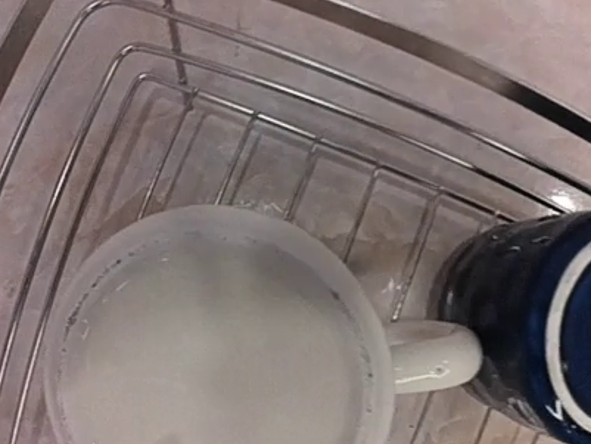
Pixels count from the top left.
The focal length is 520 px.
How far is the surface at (425, 86) from me, looking through this camera? Report lengths in meters. No need to be exact.
Roughly 0.26 m.

Is the surface at (565, 329) farther from the camera than the surface at (47, 186)? (Y/N)
N.

nearer the camera? the surface at (445, 331) or the surface at (86, 438)
The surface at (86, 438).

Using depth, how far is the surface at (245, 403) from the surface at (565, 329)? Report lengths in meters. No need to be exact.
Roughly 0.10 m.

How much distance separates the camera from the surface at (93, 136)? Report lengths in meters. No need to be exact.
Roughly 0.25 m.

